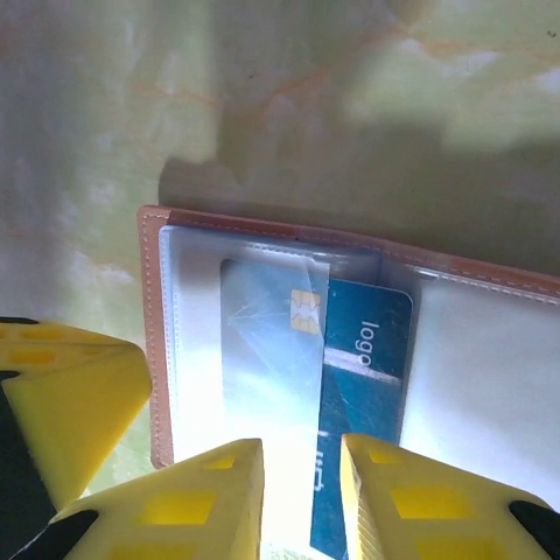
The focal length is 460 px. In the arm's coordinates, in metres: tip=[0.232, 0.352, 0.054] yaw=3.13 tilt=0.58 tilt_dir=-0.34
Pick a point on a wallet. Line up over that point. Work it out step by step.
Wallet: pixel (532, 391)
Where the gripper would land: (356, 400)
Offset right in the picture ≈ 0.039 m
Offset up in the picture ≈ 0.012 m
Picture right, in the arm's axes = (cos(yaw), sin(yaw)) = (cos(3.13), sin(3.13)) = (-1.000, 0.012)
Picture up, in the arm's axes = (-sin(yaw), cos(yaw)) = (-0.012, -1.000)
Move = offset right × picture right + offset up × picture up = 0.039 × (-1.000, 0.012) + 0.012 × (-0.012, -1.000) = (-0.039, -0.012) m
Goal = tip + move = (0.232, 0.352) + (-0.039, -0.012) = (0.193, 0.340) m
Distance to move = √((-0.039)² + (-0.012)²) = 0.041 m
Already lined up (within 0.02 m)? 0.041 ≥ 0.02, so no
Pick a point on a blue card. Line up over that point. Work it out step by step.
Blue card: pixel (369, 317)
Where the gripper would land: (356, 400)
Offset right in the picture ≈ 0.003 m
Offset up in the picture ≈ 0.023 m
Picture right, in the arm's axes = (cos(yaw), sin(yaw)) = (cos(3.13), sin(3.13)) = (-1.000, 0.012)
Picture up, in the arm's axes = (-sin(yaw), cos(yaw)) = (-0.012, -1.000)
Move = offset right × picture right + offset up × picture up = 0.003 × (-1.000, 0.012) + 0.023 × (-0.012, -1.000) = (-0.003, -0.023) m
Goal = tip + move = (0.232, 0.352) + (-0.003, -0.023) = (0.229, 0.329) m
Distance to move = √((-0.003)² + (-0.023)²) = 0.023 m
Already lined up (within 0.02 m)? 0.023 ≥ 0.02, so no
